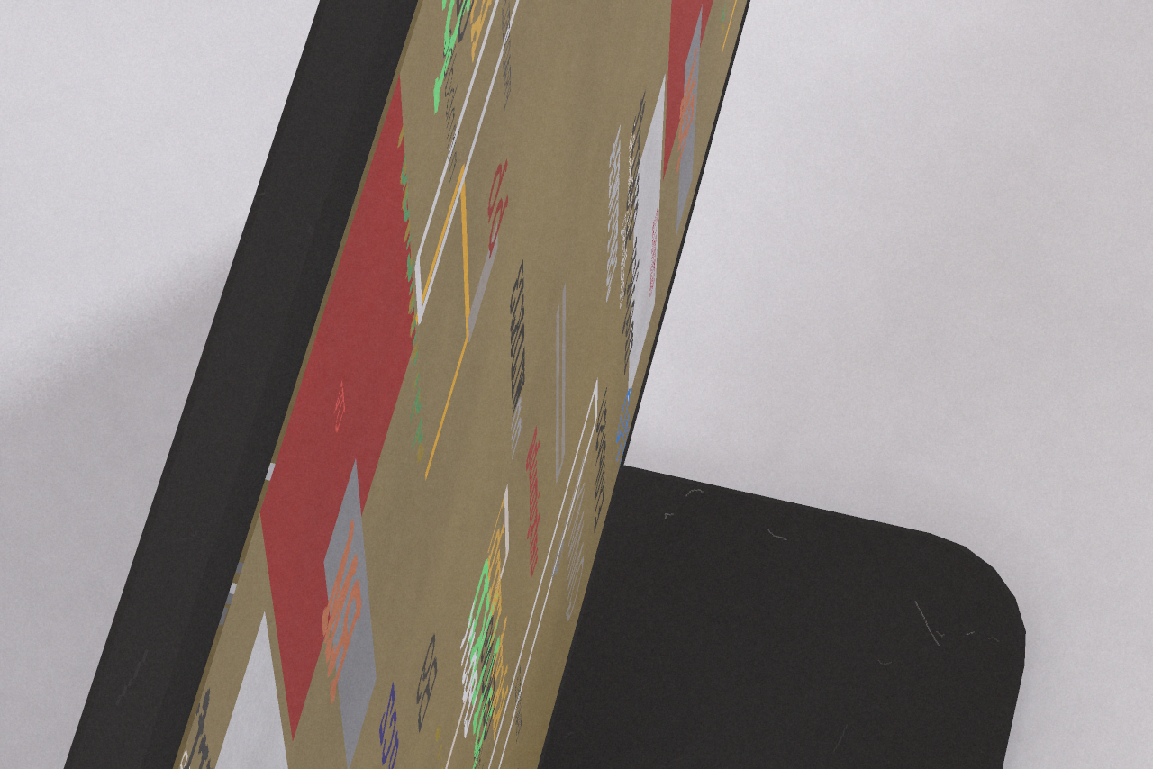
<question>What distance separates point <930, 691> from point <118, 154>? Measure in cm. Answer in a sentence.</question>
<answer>The direct distance between point <930, 691> and point <118, 154> works out to 22.5 centimetres.</answer>
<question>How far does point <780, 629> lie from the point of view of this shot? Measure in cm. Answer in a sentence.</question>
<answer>The image puts point <780, 629> at a depth of 85.0 centimetres.</answer>
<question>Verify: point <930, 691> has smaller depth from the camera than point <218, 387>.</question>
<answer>no</answer>
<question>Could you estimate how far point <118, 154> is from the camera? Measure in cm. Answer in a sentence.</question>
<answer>Relative to the camera, point <118, 154> sits at a depth of 91.6 centimetres.</answer>
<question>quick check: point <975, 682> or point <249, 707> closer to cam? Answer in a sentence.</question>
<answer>Of point <975, 682> and point <249, 707>, the one in front from the camera's view is point <249, 707>.</answer>
